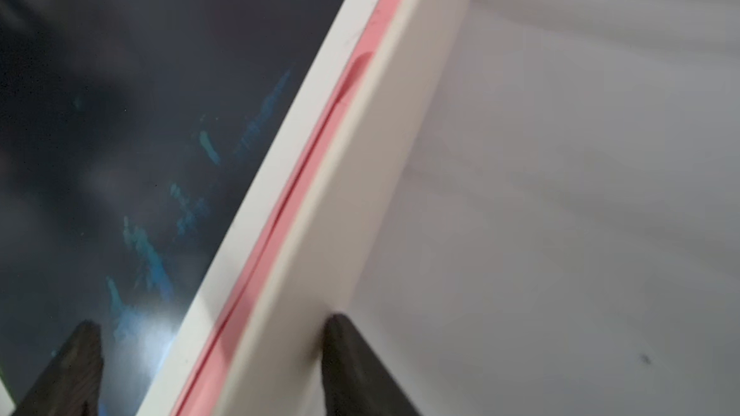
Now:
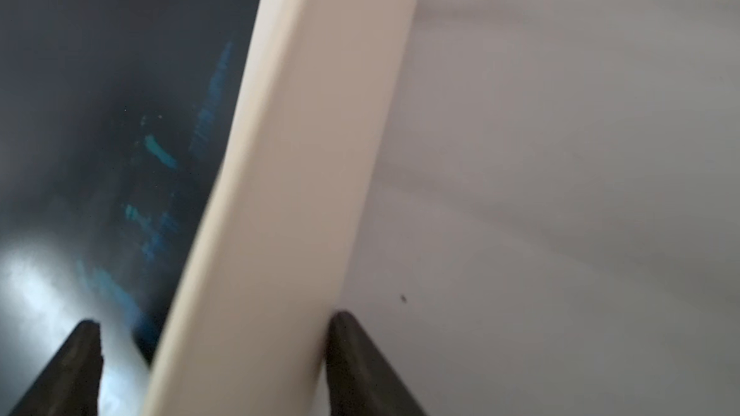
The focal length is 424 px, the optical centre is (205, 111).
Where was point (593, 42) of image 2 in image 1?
out of view
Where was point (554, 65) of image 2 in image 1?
out of view
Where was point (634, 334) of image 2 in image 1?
out of view
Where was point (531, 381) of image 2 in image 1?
out of view
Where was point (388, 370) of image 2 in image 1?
on the gripper
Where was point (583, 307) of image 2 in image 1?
out of view
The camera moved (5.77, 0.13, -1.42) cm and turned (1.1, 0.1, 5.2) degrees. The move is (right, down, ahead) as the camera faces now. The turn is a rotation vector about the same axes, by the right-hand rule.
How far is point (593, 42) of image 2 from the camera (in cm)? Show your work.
Match in image 1: out of view, so can't triangulate
Depth ≈ 9.5 cm
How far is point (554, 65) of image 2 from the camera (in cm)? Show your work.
Match in image 1: out of view, so can't triangulate
Depth ≈ 9.8 cm
